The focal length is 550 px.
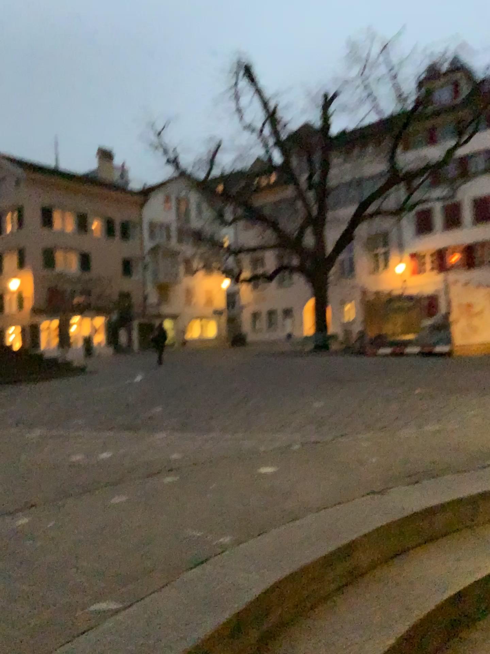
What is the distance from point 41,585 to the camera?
1821 mm

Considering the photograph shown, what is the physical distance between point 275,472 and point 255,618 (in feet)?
6.00

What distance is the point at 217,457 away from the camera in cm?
403

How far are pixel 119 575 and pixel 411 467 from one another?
1938mm

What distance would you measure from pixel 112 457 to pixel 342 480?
1865 millimetres

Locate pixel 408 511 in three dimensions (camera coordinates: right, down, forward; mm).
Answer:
(741, 860, 2455)

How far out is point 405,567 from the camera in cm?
219

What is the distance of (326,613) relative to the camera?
5.88 ft

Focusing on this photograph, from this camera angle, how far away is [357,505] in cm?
252

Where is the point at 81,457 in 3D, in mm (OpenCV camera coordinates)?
(-1218, 1031, 4094)

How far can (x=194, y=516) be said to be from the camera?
251 cm

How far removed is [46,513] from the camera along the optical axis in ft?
9.12

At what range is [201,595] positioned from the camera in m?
1.66

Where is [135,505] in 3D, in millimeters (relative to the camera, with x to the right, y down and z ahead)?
(-552, 944, 2771)

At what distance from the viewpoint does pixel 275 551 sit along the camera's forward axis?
2018mm
